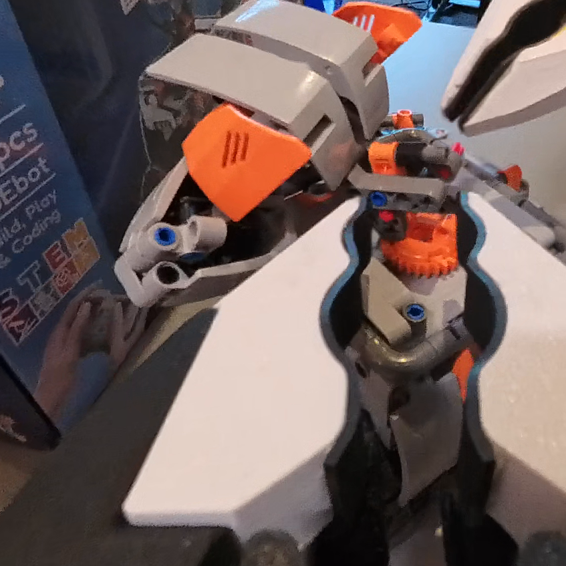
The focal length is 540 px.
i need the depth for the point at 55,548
6.9 centimeters
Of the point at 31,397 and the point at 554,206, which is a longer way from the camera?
the point at 554,206
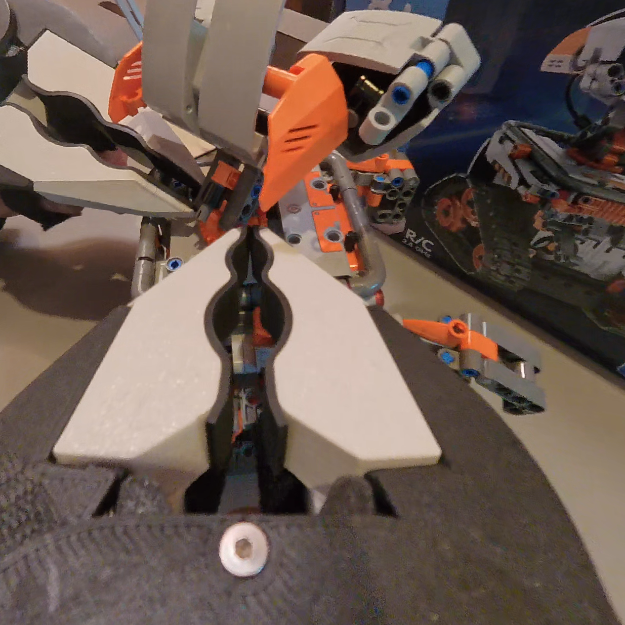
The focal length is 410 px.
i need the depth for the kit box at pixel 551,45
17.4 centimeters
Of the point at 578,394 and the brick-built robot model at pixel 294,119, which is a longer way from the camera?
the point at 578,394
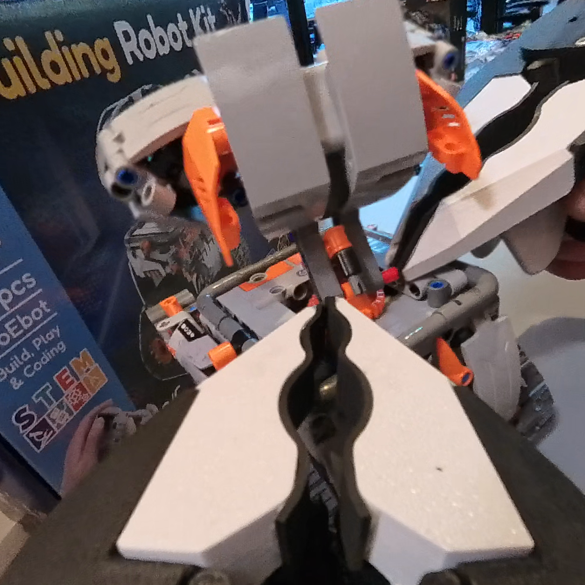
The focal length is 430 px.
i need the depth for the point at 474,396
8.7 centimeters
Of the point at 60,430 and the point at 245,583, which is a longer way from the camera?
the point at 60,430
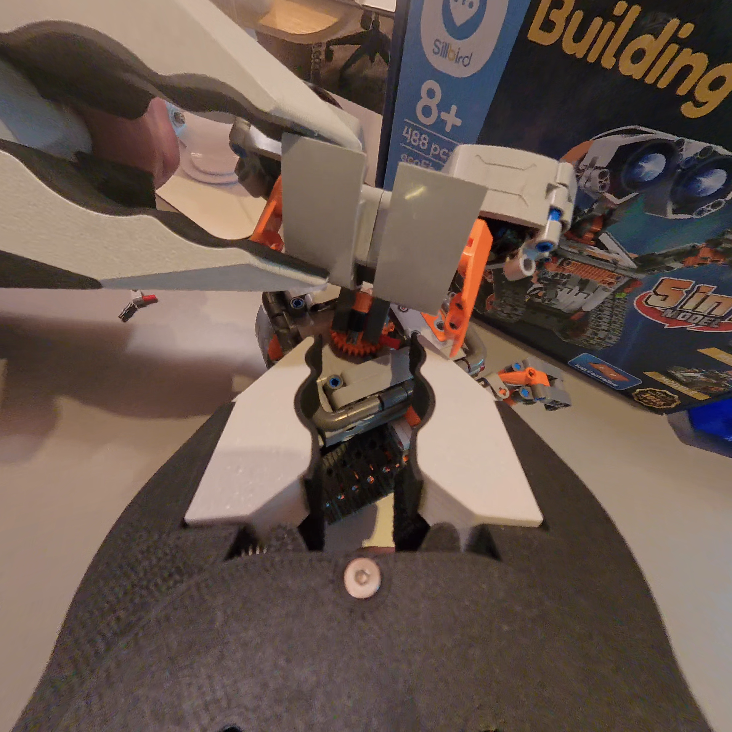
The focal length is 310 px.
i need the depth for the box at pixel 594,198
18.1 centimeters
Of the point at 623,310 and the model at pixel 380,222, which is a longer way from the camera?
the point at 623,310
